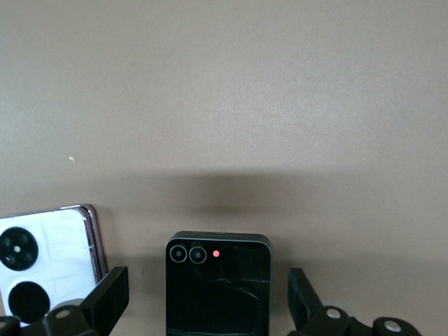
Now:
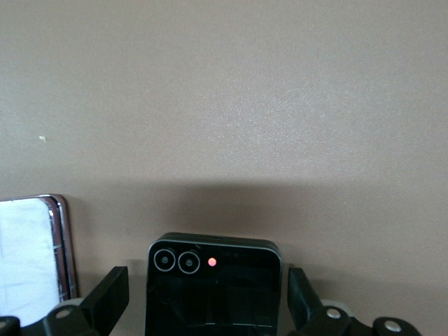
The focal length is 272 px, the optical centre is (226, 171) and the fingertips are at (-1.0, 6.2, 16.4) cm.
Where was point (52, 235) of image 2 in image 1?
[87, 238]
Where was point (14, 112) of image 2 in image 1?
[46, 138]
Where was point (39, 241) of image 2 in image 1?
[77, 243]
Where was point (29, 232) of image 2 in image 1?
[69, 236]
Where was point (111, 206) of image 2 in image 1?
[132, 211]
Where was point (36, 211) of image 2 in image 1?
[73, 219]
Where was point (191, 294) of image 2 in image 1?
[201, 280]
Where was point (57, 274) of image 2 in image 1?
[93, 268]
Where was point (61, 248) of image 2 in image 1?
[94, 247]
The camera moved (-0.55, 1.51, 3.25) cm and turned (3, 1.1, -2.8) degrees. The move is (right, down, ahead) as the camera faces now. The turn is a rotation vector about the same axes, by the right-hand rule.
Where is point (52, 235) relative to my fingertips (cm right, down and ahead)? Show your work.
In image 1: (87, 238)
Lens distortion: small
With the camera's turn undone = (87, 238) rotated by (-3, -1.1, 2.8) degrees = (75, 247)
Parallax in x = 75 - 52 = 23 px
Pixels from centre = 75 - 226 = -151 px
Depth = (focal length * move right - pixels from centre * move ahead) / parallax = (272 * (-0.55) - (-151) * 3.25) / 23 = (-149.6 - (-490.75)) / 23 = 341.15 / 23 = 14.8 cm
Right of the camera ≈ -9.6 cm
Down from the camera ≈ 3.6 cm
From the fingertips = (right, down, depth) - fingertips = (-9.6, 3.6, 14.8) - (-1.0, 6.2, 16.4) = (-8.6, -2.6, -1.6) cm
Between the fingers? no
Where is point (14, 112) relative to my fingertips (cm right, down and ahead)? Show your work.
In image 1: (46, 138)
Lens distortion: small
With the camera's turn undone = (46, 138) rotated by (-3, -1.1, 2.8) degrees = (41, 143)
Parallax in y = 143 - 112 = 31 px
Pixels from centre = 143 - 171 = -28 px
Depth = (focal length * move down - pixels from centre * move ahead) / parallax = (272 * 1.51 - (-28) * 3.25) / 31 = (410.72 - (-91)) / 31 = 501.72 / 31 = 16.2 cm
Right of the camera ≈ -12.8 cm
Down from the camera ≈ -3.5 cm
From the fingertips = (right, down, depth) - fingertips = (-12.8, -3.5, 16.2) - (-1.0, 6.2, 16.4) = (-11.8, -9.7, -0.2) cm
Between the fingers? no
